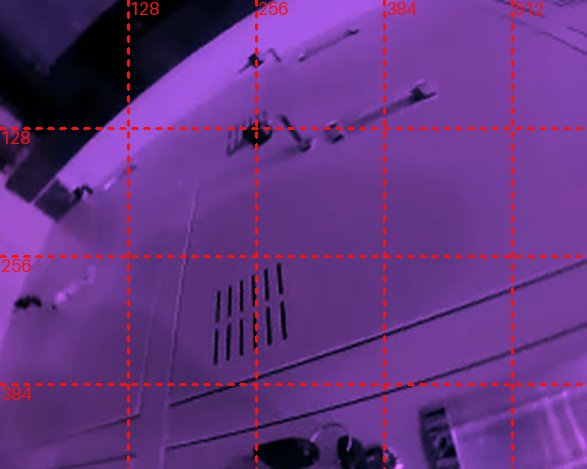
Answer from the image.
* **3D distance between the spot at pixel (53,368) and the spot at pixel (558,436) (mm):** 500
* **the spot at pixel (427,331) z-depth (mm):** 169
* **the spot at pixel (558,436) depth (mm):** 107
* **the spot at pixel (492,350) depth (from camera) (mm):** 146
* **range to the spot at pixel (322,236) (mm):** 256
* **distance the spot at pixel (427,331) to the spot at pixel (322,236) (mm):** 111
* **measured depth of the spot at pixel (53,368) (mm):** 362
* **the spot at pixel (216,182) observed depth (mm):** 411
